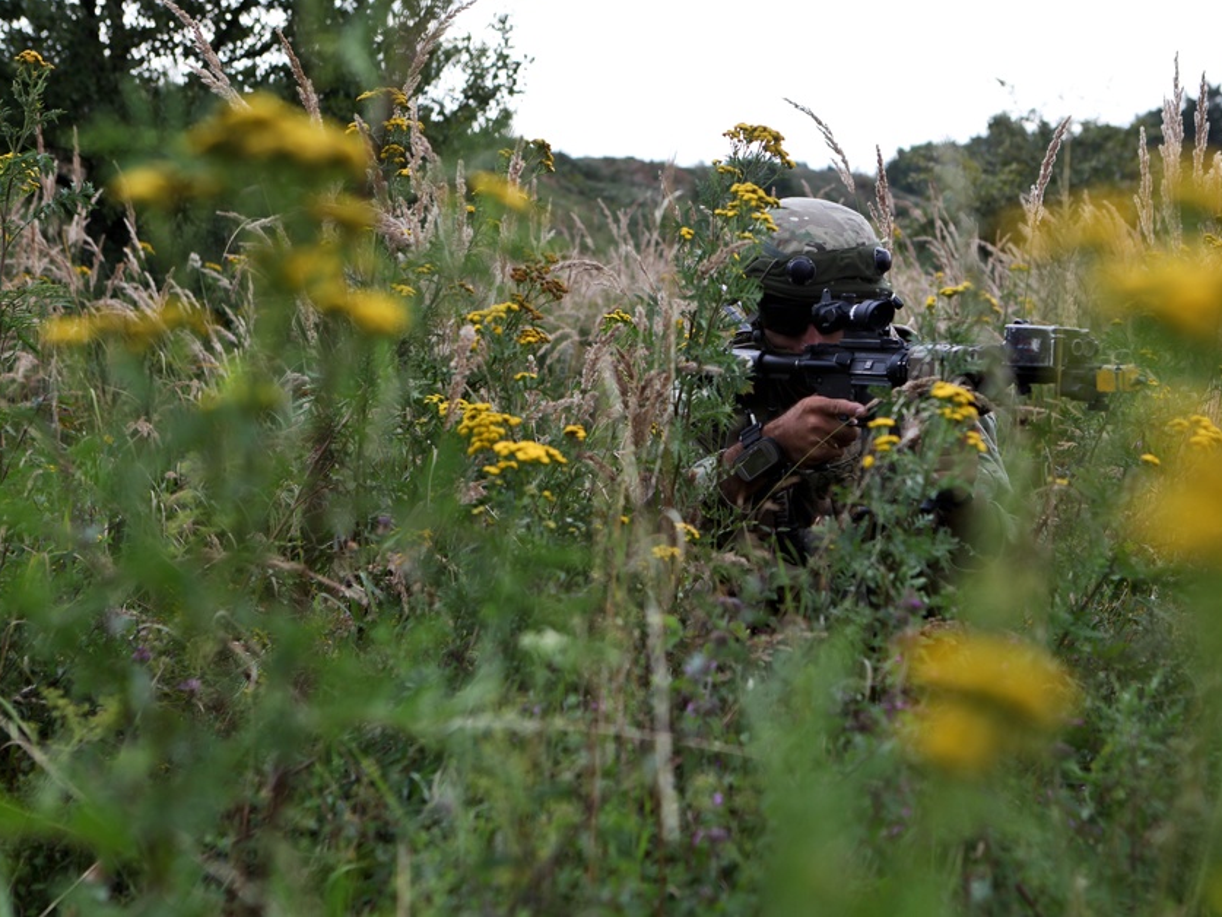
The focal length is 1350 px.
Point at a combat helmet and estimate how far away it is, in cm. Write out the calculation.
Pixel: (819, 253)
Endpoints: (759, 248), (889, 260)
Apparent size = √((889 - 759)² + (260 - 248)²) = 131 px
Physical size ≈ 25.1 cm
Distance from the camera = focal length × physical size / apparent size = 1350 × 25.1 / 131 = 258.7 cm
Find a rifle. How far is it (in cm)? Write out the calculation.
Pixel: (910, 359)
Endpoints: (735, 348), (1138, 371)
Apparent size = √((1138 - 735)² + (371 - 348)²) = 404 px
Physical size ≈ 63.9 cm
Distance from the camera = focal length × physical size / apparent size = 1350 × 63.9 / 404 = 213.5 cm
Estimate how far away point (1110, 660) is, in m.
1.880
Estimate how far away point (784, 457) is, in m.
2.337
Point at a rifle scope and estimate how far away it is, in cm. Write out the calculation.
Pixel: (854, 313)
Endpoints: (811, 316), (900, 307)
Apparent size = √((900 - 811)² + (316 - 307)²) = 89 px
Physical size ≈ 15.0 cm
Distance from the camera = focal length × physical size / apparent size = 1350 × 15.0 / 89 = 227.5 cm
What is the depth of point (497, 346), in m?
2.239
